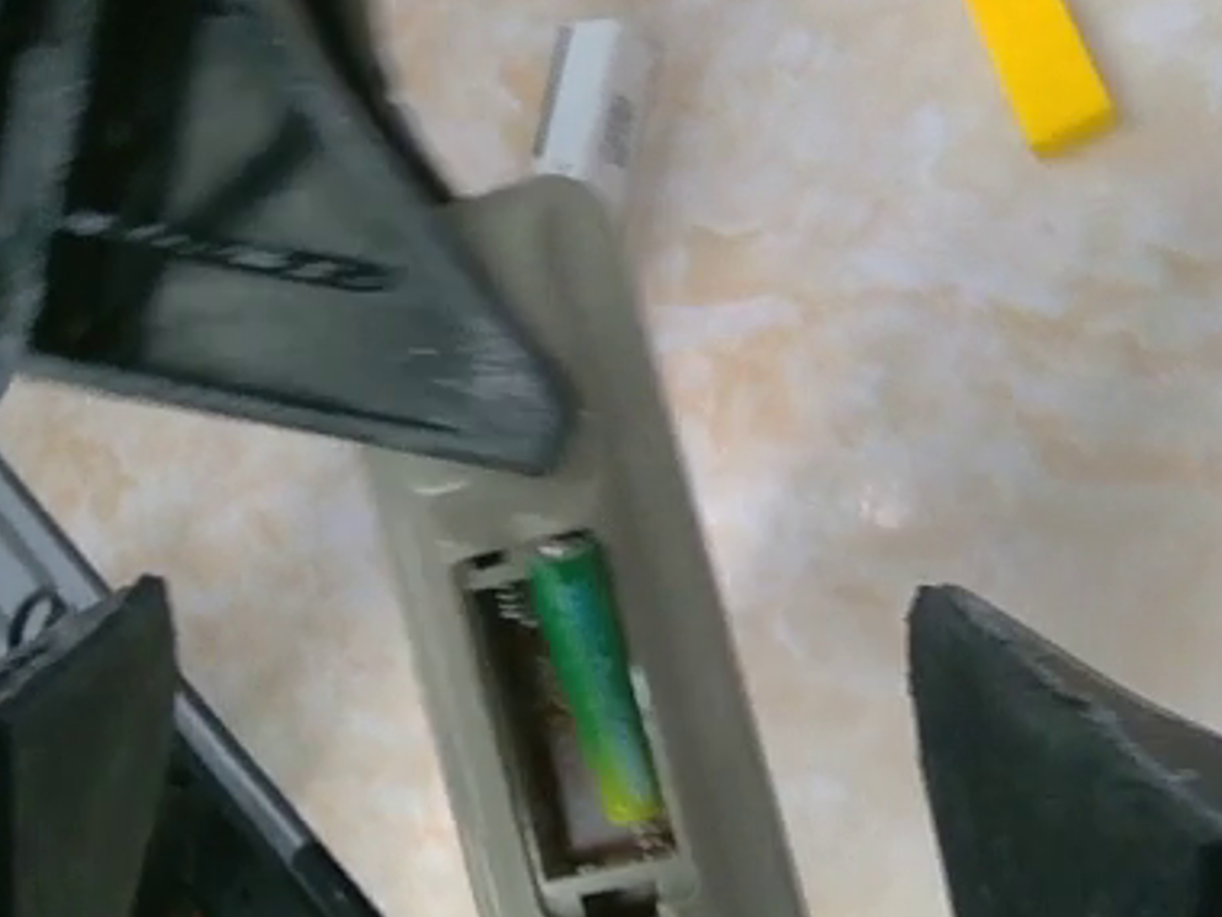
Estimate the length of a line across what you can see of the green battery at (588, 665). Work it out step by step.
Real size ≈ 4.4 cm
Opposite edges: (558, 537), (627, 825)
Size in the image = √((627 - 558)² + (825 - 537)²) = 296 px
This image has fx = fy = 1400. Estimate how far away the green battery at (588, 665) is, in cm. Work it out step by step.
Depth = focal length × real size / size in the image = 1400 × 4.4 / 296 = 20.8 cm
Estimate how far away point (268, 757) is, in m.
0.51
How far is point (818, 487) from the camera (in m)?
0.42
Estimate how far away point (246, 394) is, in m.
0.20
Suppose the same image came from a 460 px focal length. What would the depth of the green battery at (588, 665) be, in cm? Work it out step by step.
Depth = focal length × real size / size in the image = 460 × 4.4 / 296 = 6.8 cm
